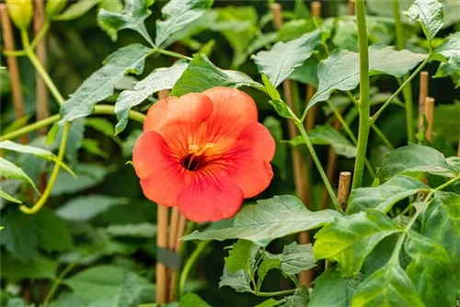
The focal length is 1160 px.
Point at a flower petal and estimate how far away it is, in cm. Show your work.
Position in the image: (250, 160)
Opposite edges: (245, 198), (256, 122)
Apparent size = √((256 - 245)² + (198 - 122)²) = 77 px
Physical size ≈ 3.8 cm
Depth = focal length × physical size / apparent size = 1160 × 3.8 / 77 = 57.2 cm
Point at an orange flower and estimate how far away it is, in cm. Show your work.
Position in the image: (204, 153)
Opposite edges: (134, 168), (272, 139)
Apparent size = √((272 - 134)² + (168 - 139)²) = 141 px
Physical size ≈ 7.0 cm
Depth = focal length × physical size / apparent size = 1160 × 7.0 / 141 = 57.6 cm
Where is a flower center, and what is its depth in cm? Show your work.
Position in the image: (195, 156)
Opposite edges: (184, 167), (209, 142)
Apparent size = √((209 - 184)² + (167 - 142)²) = 35 px
Physical size ≈ 1.8 cm
Depth = focal length × physical size / apparent size = 1160 × 1.8 / 35 = 59.7 cm
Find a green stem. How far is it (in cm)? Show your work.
Position in the image: (318, 164)
Opposite edges: (293, 114), (340, 212)
Apparent size = √((340 - 293)² + (212 - 114)²) = 109 px
Physical size ≈ 5.4 cm
Depth = focal length × physical size / apparent size = 1160 × 5.4 / 109 = 57.5 cm
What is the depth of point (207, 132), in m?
0.587
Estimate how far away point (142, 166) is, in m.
0.566
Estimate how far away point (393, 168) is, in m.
0.580
